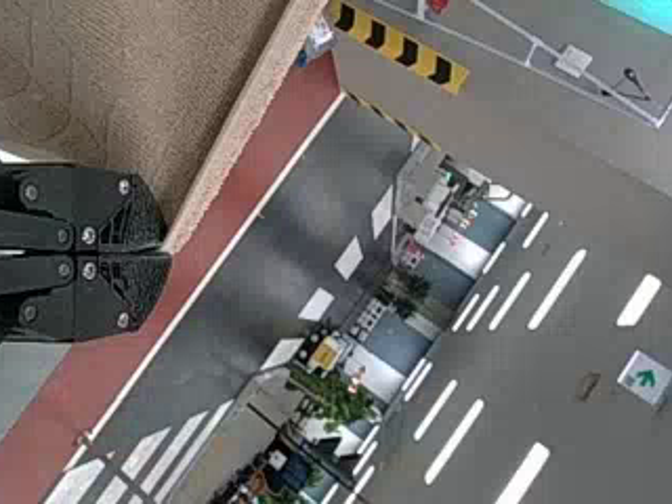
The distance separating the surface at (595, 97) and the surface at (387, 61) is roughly 0.99 meters.
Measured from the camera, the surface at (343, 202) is 5.05 meters away.
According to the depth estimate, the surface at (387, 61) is 2.37 meters from the camera.
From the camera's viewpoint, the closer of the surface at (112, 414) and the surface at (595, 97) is the surface at (595, 97).
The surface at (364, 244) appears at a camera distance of 7.89 meters.
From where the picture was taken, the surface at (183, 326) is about 3.26 meters away.
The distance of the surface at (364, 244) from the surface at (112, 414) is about 5.38 meters.
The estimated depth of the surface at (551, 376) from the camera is 4.48 meters.
